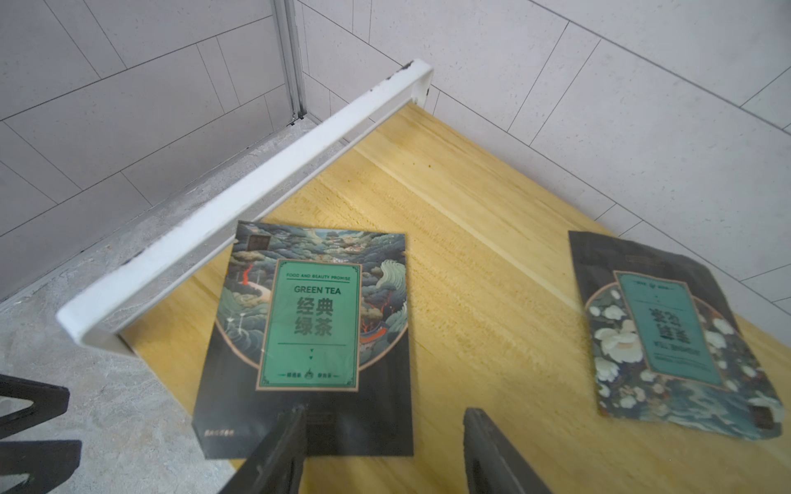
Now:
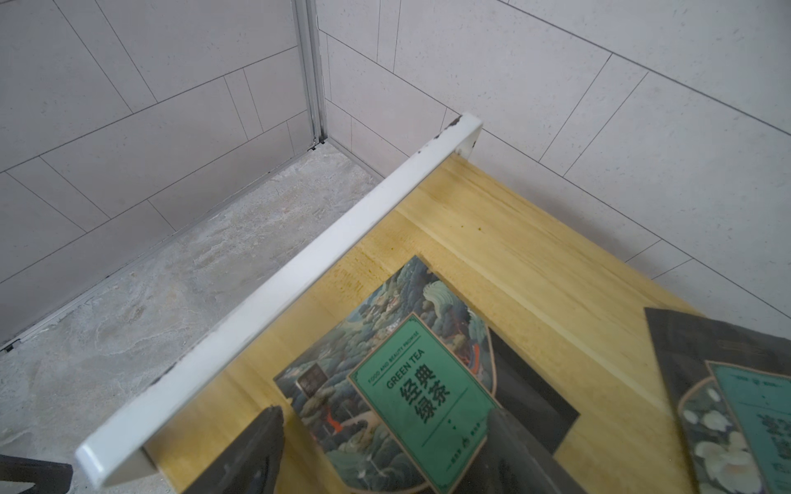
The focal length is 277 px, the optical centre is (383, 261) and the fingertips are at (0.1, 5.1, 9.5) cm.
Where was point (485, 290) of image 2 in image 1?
[430, 215]
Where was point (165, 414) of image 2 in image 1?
[134, 287]
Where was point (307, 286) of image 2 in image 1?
[264, 195]
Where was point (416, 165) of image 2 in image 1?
[368, 101]
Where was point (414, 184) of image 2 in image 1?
[365, 118]
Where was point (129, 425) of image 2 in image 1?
[103, 295]
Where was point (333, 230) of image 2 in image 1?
[290, 152]
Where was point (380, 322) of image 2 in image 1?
[333, 251]
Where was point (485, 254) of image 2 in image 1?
[433, 186]
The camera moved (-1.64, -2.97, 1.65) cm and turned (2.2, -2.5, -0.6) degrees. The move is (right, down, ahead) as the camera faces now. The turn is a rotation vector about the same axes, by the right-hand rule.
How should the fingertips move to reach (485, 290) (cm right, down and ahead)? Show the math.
Same point in image 1: (430, 215)
Lens distortion: small, but non-square pixels can throw off triangulation
Depth by eye ≈ 13.2 cm
Right of the camera = (x - centre x) * depth / focal length = (485 - 383) * 13.2 / 277 = 4.9 cm
Down from the camera = (y - centre y) * depth / focal length = (290 - 261) * 13.2 / 277 = 1.4 cm
Offset = (right, down, depth) - fingertips = (4.9, 1.4, 13.2) - (0.1, 5.1, 9.5) = (4.8, -3.7, 3.7) cm
Between the fingers? no
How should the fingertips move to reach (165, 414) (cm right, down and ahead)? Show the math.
Same point in image 1: (134, 287)
Lens distortion: small
Corrected for the turn = (134, 287) rotated by (-2.2, 2.5, 0.6) degrees = (154, 294)
Parallax in y = 294 - 414 = -120 px
Pixels from centre = 294 - 261 = 33 px
Depth = (focal length * move down - pixels from centre * move ahead) / parallax = (277 * (-2.97) - 33 * 1.65) / (-120) = (-822.69 - 54.45) / (-120) = -877.14 / (-120) = 7.3 cm
Right of the camera ≈ -5.8 cm
Down from the camera ≈ 3.8 cm
Offset = (right, down, depth) - fingertips = (-5.8, 3.8, 7.3) - (0.1, 5.1, 9.5) = (-5.9, -1.3, -2.2) cm
Between the fingers? no
